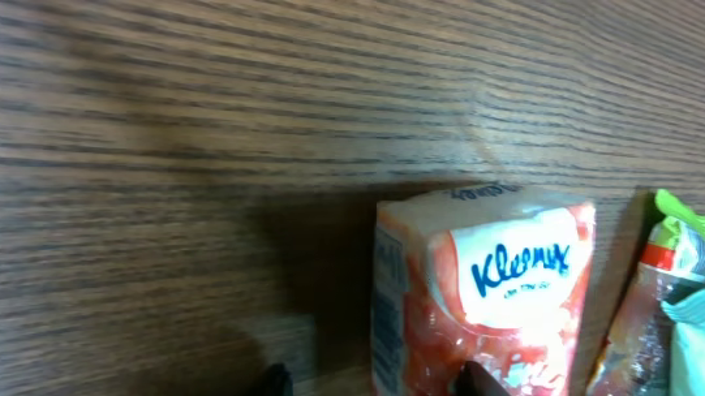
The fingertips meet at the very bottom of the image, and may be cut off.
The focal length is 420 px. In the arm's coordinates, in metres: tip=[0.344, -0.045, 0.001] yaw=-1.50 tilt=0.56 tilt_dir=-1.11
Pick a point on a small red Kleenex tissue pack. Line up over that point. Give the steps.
Small red Kleenex tissue pack: at (494, 300)
Going straight down, the gripper lands at: (340, 351)
Offset right in the image ≈ 0.020 m
Offset up in the image ≈ 0.022 m
Image right, in the arm's axes = (cos(yaw), sin(yaw)) = (cos(-1.50), sin(-1.50)) = (0.071, -0.997)
Image up, in the arm's axes = (-sin(yaw), cos(yaw)) = (0.997, 0.071)
Move = offset right × image right + offset up × image up = 0.020 × (0.071, -0.997) + 0.022 × (0.997, 0.071) = (0.023, -0.018) m
Target = tip + move = (0.344, -0.045) + (0.023, -0.018) = (0.367, -0.063) m
Length of the move = √(0.023² + (-0.018)²) = 0.029 m
Lined up already (within 0.02 m)? 0.029 ≥ 0.02, so no
